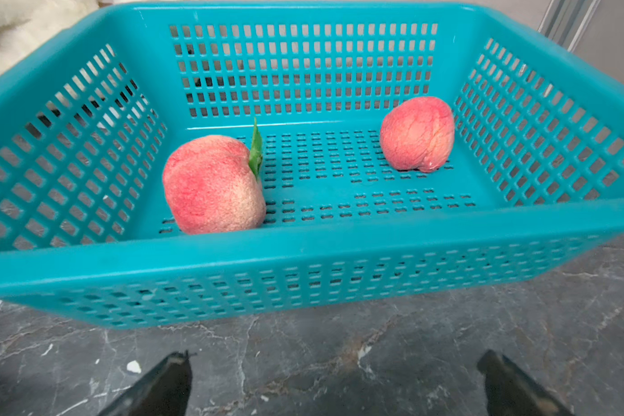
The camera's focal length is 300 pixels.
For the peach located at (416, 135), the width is 2.4 inches.
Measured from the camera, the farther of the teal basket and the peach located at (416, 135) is the peach.
